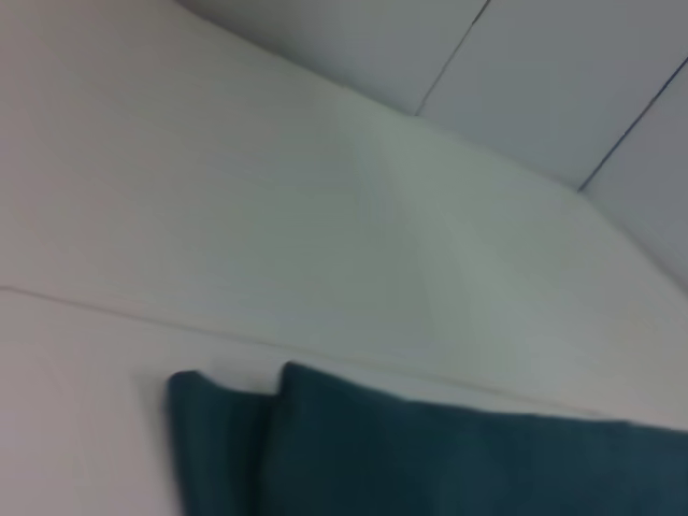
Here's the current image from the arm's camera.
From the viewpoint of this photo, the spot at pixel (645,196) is 1086 mm away.
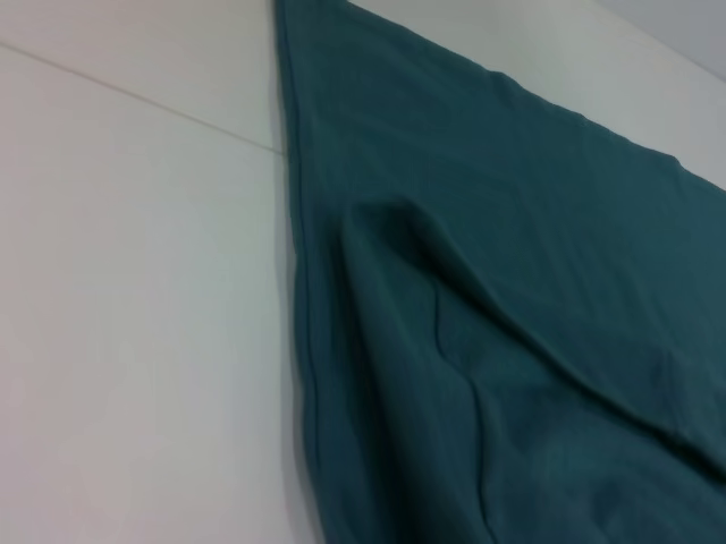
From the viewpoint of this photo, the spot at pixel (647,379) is 352 mm away.
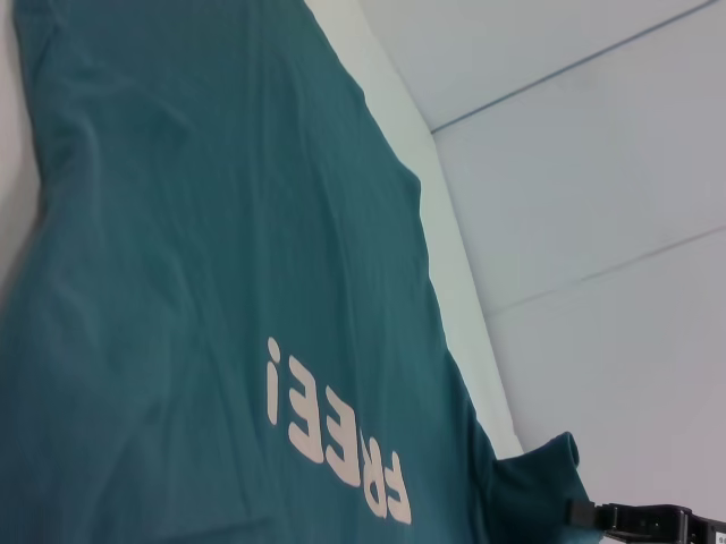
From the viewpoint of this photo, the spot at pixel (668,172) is 1055 mm away.
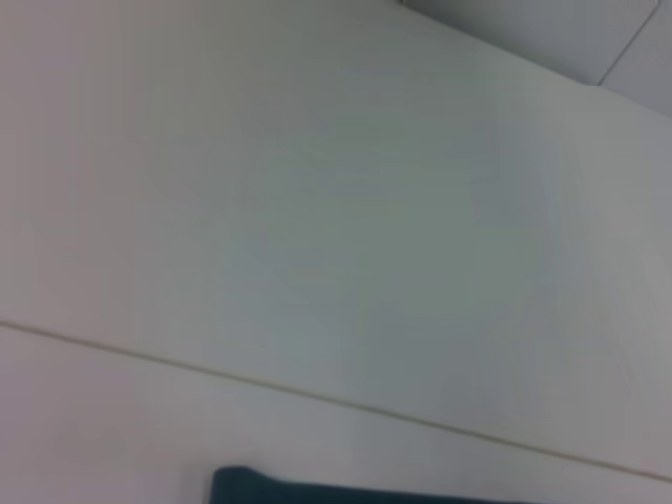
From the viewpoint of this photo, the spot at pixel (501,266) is 460 mm away.
